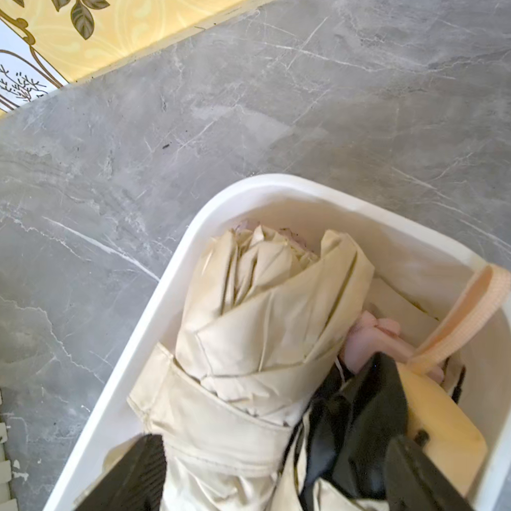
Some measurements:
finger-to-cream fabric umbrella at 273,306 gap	2.2 in.
